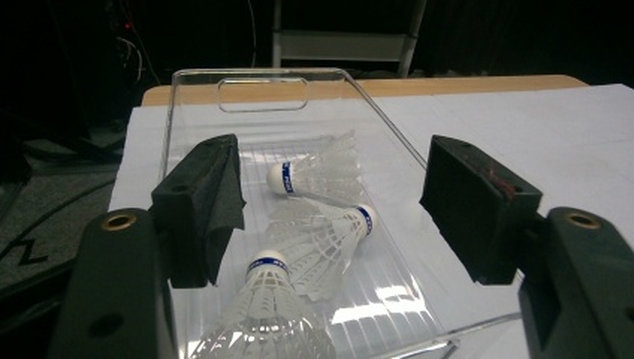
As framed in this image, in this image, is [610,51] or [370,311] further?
[610,51]

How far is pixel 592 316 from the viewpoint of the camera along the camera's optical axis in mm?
50

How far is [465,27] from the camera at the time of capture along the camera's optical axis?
5.716ft

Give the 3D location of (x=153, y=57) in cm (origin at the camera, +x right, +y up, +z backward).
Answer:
(-79.4, 59.1, -155.8)

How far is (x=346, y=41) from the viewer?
1.68m

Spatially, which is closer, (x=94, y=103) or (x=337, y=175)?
(x=337, y=175)

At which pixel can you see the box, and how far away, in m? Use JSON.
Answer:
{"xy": [262, 93], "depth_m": 0.435}

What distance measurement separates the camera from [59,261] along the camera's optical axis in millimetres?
941

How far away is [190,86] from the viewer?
11.29 inches

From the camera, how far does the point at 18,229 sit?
3.314ft

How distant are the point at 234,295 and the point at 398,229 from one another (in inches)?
5.45

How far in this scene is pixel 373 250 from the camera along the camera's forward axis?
9.80 inches

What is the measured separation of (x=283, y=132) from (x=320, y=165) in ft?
0.40

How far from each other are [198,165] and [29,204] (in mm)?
1379

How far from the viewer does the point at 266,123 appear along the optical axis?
373 millimetres

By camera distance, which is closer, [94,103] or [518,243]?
[518,243]

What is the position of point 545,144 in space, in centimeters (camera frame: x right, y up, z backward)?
(28.5, 4.5, -40.4)

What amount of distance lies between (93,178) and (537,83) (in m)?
1.41
